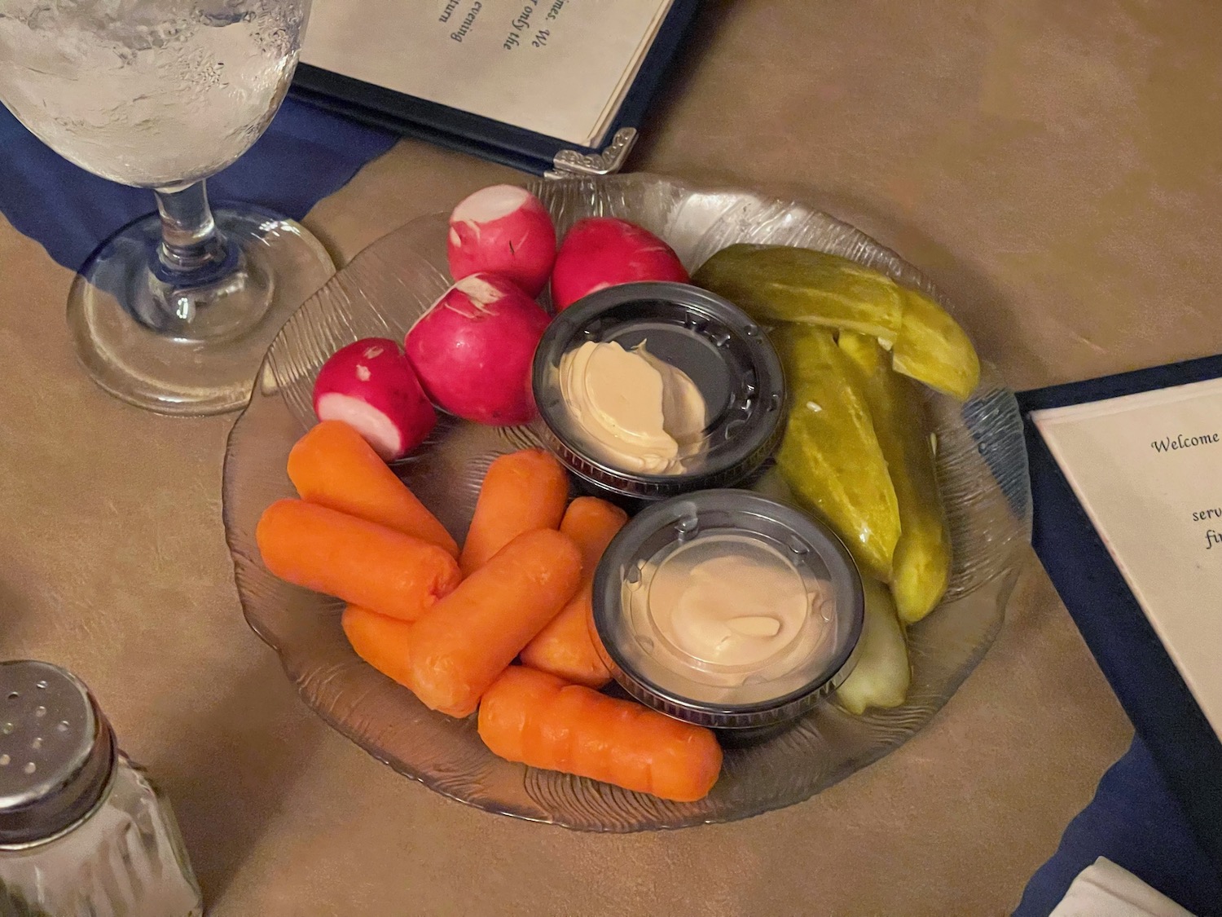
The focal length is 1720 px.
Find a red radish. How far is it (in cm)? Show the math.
Position in the image: (479, 350)
Edge pixels: (478, 274), (481, 422)
Size in the image = √((481 − 478)² + (422 − 274)²) = 148 px
Physical size ≈ 3.9 cm
Depth = focal length × physical size / size in the image = 1720 × 3.9 / 148 = 45.3 cm
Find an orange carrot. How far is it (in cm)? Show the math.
Position in the image: (596, 736)
Edge pixels: (481, 702), (718, 773)
Size in the image = √((718 − 481)² + (773 − 702)²) = 247 px
Physical size ≈ 5.7 cm
Depth = focal length × physical size / size in the image = 1720 × 5.7 / 247 = 39.7 cm
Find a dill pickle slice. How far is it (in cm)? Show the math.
Position in the image: (908, 481)
Edge pixels: (876, 341), (933, 608)
Size in the image = √((933 − 876)² + (608 − 341)²) = 273 px
Physical size ≈ 6.8 cm
Depth = focal length × physical size / size in the image = 1720 × 6.8 / 273 = 42.8 cm
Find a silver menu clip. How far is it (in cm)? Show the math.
Position in the image: (594, 160)
Edge pixels: (544, 176), (635, 142)
Size in the image = √((635 − 544)² + (176 − 142)²) = 97 px
Physical size ≈ 2.9 cm
Depth = focal length × physical size / size in the image = 1720 × 2.9 / 97 = 51.4 cm
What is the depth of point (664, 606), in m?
0.407
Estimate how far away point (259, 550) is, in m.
0.421
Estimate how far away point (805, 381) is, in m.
0.443
